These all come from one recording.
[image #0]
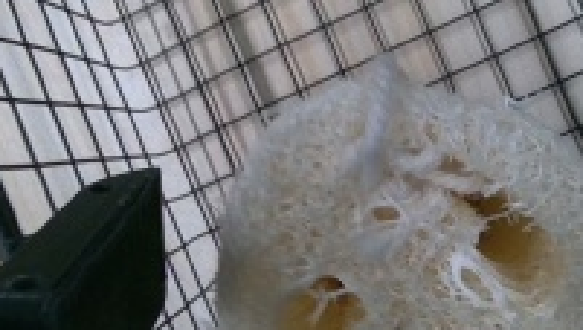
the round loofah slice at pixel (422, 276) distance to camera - 9.2 cm
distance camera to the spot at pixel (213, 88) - 18.0 cm
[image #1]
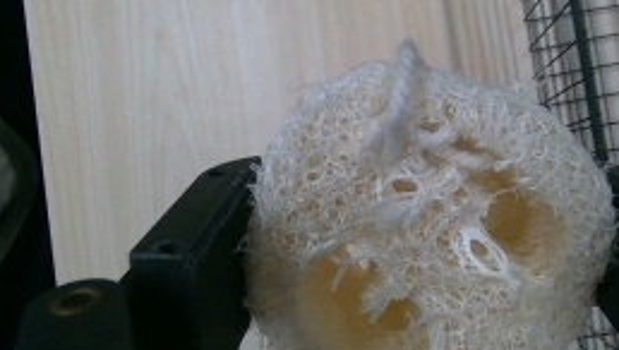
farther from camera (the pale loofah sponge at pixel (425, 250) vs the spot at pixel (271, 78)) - the spot at pixel (271, 78)
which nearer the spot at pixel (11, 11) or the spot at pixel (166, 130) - the spot at pixel (166, 130)
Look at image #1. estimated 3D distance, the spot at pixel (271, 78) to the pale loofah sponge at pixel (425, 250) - 19.7 cm
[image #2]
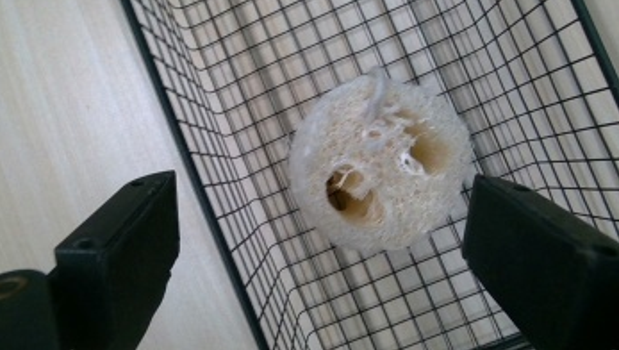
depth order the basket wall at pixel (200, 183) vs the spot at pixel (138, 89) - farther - the spot at pixel (138, 89)
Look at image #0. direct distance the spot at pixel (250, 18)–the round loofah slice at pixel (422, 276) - 10.6 cm
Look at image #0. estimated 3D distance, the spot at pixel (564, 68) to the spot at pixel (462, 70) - 2.6 cm
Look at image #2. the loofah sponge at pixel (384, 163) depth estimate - 13.3 cm
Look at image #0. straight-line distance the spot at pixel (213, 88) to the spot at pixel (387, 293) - 10.3 cm
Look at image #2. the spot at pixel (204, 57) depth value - 21.5 cm
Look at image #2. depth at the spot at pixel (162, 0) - 21.6 cm
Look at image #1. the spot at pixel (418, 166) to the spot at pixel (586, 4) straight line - 20.6 cm
